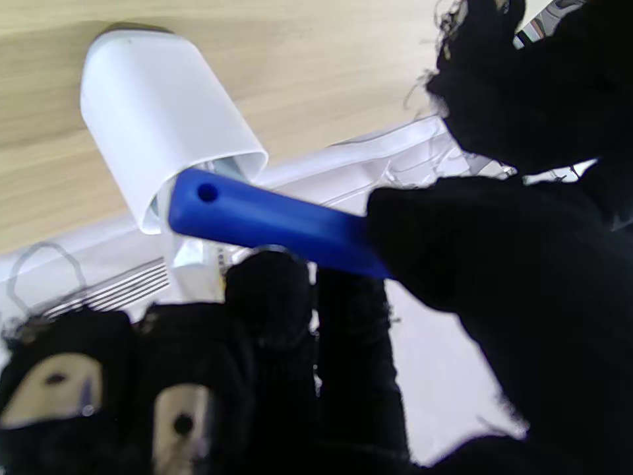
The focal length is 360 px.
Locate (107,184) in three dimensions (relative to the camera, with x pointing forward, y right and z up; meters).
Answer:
(0.367, -0.225, 0.057)

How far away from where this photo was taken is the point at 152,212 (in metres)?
0.230

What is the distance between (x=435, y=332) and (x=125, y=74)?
0.649m

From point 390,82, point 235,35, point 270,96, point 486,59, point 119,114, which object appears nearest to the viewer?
point 486,59

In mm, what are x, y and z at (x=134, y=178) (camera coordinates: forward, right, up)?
(223, -119, 38)

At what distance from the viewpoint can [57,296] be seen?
414 millimetres

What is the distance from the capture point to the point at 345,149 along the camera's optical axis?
2.521ft

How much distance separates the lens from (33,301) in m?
0.402

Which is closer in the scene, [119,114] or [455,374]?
[119,114]

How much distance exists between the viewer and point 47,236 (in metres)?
0.384

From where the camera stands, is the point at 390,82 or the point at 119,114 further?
the point at 390,82

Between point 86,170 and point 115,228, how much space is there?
15.2 cm

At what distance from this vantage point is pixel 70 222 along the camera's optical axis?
389 mm

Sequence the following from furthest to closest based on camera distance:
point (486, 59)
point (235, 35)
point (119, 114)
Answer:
point (235, 35), point (119, 114), point (486, 59)

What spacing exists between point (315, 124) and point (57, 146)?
1.210 ft

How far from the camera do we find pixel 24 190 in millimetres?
297

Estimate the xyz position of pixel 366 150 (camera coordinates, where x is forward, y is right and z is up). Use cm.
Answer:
(80.7, 10.7, 19.0)

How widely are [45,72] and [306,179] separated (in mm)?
503

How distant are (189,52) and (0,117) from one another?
0.137 m

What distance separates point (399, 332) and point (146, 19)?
0.592m

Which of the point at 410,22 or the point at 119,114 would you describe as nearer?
the point at 119,114

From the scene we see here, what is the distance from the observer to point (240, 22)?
0.935ft

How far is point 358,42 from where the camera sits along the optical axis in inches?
16.44
